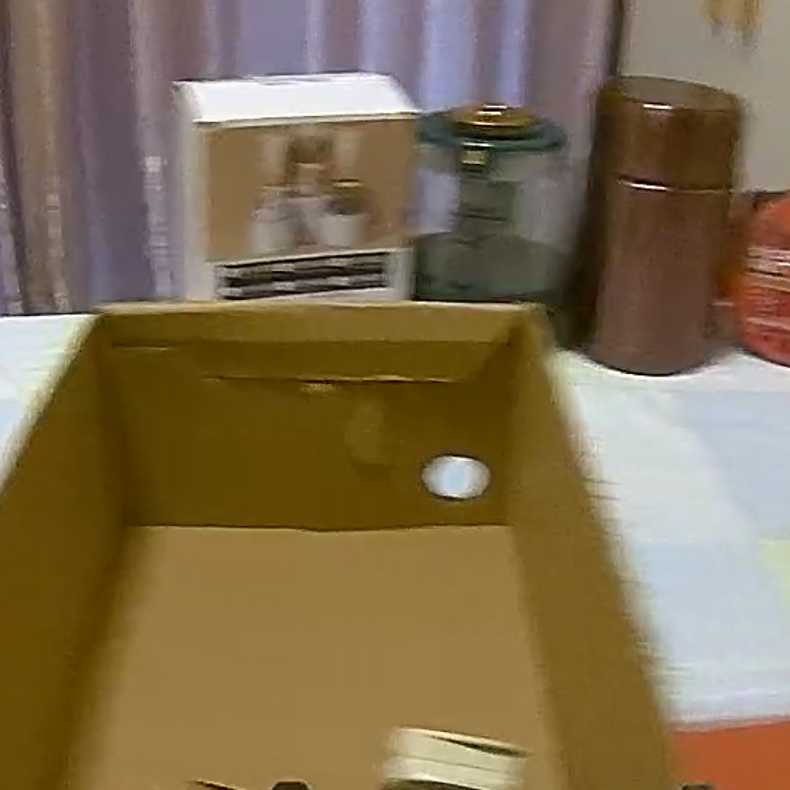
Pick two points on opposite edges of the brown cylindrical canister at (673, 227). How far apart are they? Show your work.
Real size ≈ 9.8 cm
Edges: (590, 219), (730, 234)
Apparent size = √((730 - 590)² + (234 - 219)²) = 141 px
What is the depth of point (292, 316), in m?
0.498
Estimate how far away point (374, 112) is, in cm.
61.2
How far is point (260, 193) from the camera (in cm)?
61.2
